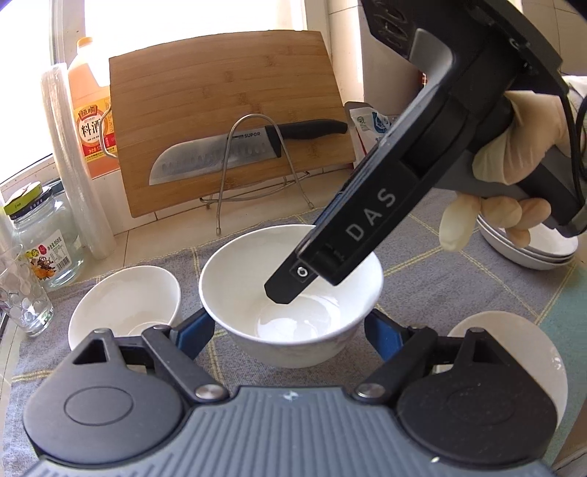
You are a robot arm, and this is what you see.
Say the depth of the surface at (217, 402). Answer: About 5.6 centimetres from the camera.
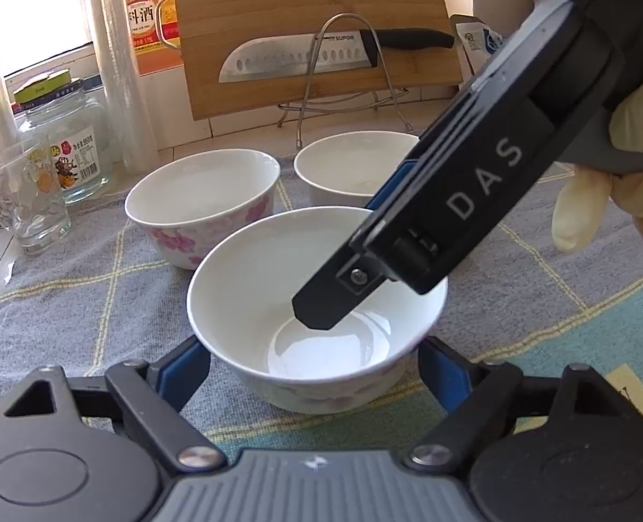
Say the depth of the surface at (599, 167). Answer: About 12.0 centimetres from the camera.
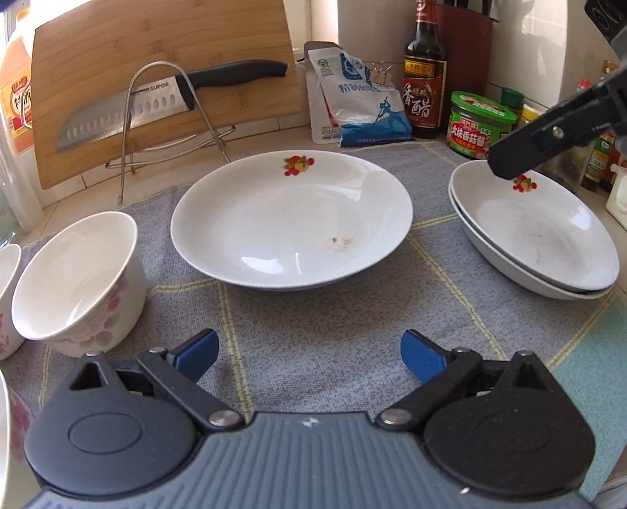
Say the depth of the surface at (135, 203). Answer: About 28.8 centimetres from the camera.
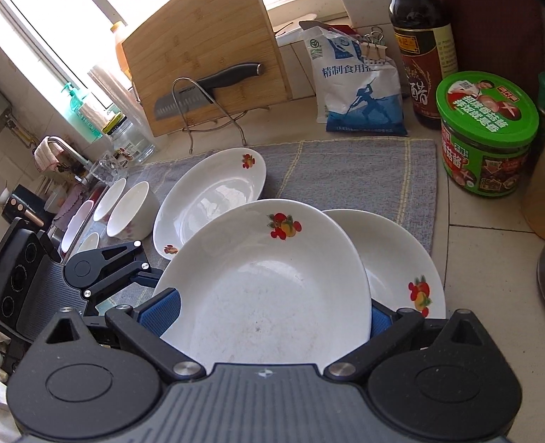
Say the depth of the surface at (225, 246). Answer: About 18.9 centimetres from the camera.
